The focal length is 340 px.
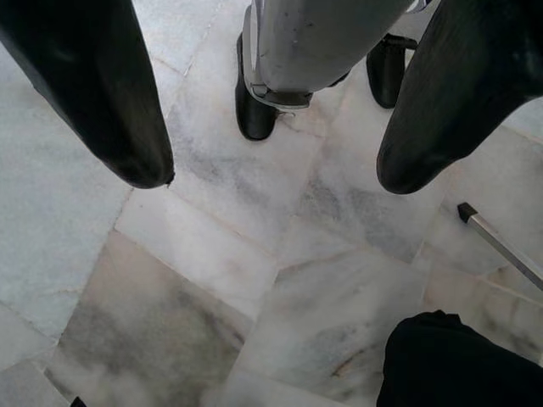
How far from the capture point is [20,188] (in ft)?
1.89

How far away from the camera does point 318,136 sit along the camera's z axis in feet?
2.09

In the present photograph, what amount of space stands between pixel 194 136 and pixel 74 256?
302 mm

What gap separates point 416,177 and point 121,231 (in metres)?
0.60

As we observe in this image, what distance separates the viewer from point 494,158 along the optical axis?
0.69m

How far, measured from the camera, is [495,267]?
709 millimetres

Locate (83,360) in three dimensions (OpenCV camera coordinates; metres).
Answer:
(-0.342, 0.274, 0.607)

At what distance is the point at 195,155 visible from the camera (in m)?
0.61

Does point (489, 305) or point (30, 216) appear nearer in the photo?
point (30, 216)

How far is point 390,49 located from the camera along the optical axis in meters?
0.62

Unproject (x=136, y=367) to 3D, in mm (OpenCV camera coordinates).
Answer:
(-252, 293, 620)

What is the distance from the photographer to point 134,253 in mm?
606

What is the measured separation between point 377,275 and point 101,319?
0.53 metres

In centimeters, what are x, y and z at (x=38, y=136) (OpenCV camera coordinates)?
(-40.1, -12.6, 57.3)

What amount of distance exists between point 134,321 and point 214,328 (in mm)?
146

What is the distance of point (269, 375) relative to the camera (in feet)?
2.16

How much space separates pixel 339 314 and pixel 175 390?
348mm

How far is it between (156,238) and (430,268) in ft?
1.79

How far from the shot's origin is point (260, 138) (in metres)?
0.61
